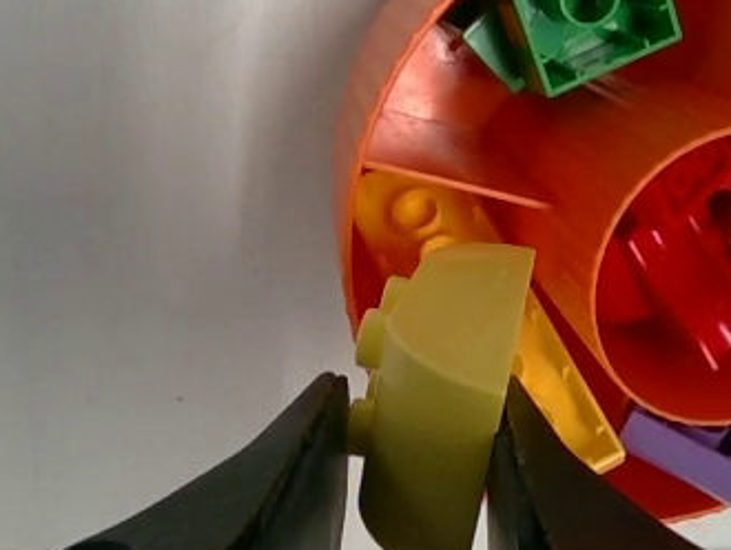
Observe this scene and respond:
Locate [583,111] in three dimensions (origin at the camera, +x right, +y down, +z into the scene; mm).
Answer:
(48, -36, 187)

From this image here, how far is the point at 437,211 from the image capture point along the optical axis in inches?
7.23

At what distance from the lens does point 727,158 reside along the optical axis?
0.18 m

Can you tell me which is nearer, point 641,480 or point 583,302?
point 583,302

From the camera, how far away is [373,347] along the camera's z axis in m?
0.14

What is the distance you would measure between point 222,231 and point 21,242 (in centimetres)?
5.8

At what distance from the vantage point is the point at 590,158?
172 mm

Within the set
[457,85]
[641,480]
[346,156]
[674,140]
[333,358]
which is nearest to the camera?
[674,140]

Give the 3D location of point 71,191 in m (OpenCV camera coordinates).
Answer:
(-0.085, -0.024, 0.263)

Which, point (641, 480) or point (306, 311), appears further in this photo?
point (306, 311)

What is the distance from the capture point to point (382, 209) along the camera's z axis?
18.3cm

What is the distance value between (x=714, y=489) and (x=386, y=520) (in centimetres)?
10.0

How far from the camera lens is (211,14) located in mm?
248

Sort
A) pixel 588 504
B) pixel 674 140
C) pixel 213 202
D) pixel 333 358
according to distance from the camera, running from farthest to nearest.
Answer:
pixel 333 358 → pixel 213 202 → pixel 674 140 → pixel 588 504

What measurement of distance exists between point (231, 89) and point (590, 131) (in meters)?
0.12

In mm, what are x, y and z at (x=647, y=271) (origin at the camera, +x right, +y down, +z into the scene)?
(62, -1, 186)

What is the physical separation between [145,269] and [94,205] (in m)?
0.02

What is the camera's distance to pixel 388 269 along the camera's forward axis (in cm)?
18.7

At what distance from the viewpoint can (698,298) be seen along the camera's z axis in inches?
7.17

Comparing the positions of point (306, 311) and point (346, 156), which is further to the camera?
point (306, 311)

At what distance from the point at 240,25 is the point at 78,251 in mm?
83

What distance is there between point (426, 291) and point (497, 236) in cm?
5.2

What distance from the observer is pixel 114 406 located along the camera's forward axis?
0.29 m
